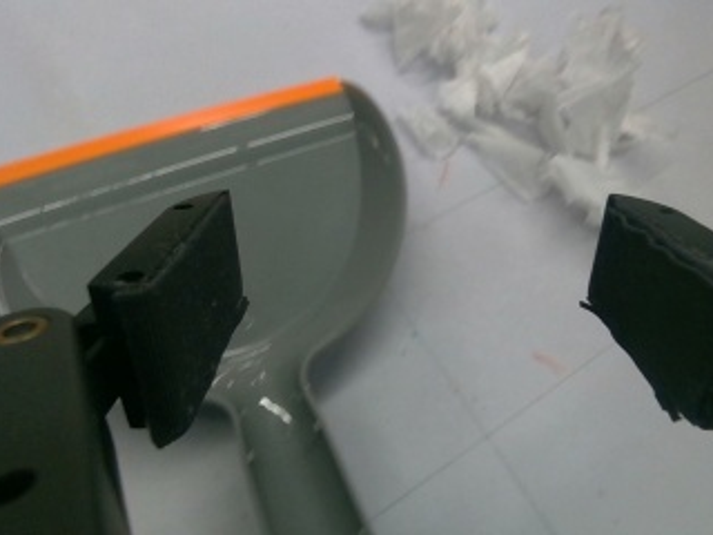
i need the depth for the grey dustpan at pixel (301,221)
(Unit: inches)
8.8
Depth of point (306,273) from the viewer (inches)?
8.3
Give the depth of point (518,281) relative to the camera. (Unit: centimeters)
21.3
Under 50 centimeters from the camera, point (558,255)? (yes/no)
Yes.
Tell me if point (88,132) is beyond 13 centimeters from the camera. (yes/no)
Yes.
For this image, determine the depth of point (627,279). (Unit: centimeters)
8.9
